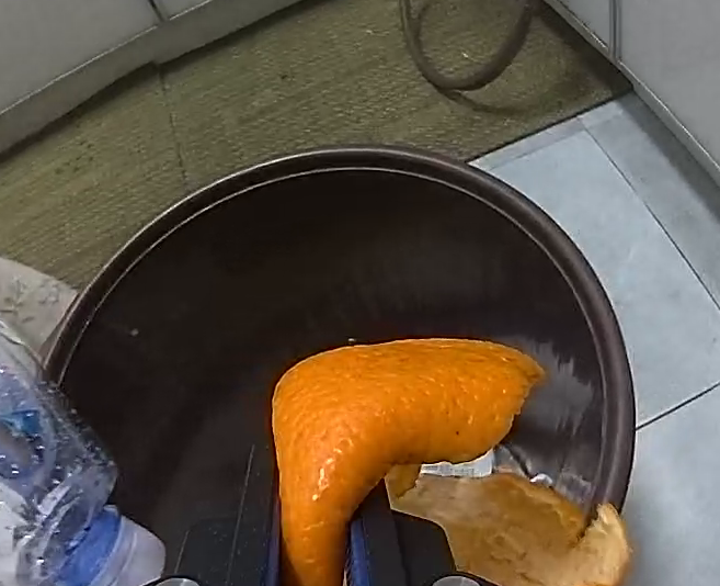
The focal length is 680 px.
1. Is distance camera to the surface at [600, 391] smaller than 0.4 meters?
Yes.
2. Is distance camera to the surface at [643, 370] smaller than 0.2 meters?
No.
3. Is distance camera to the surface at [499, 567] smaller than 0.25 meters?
Yes.
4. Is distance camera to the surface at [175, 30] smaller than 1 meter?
Yes.
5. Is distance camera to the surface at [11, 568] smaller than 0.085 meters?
No.
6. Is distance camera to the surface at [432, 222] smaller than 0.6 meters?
Yes.
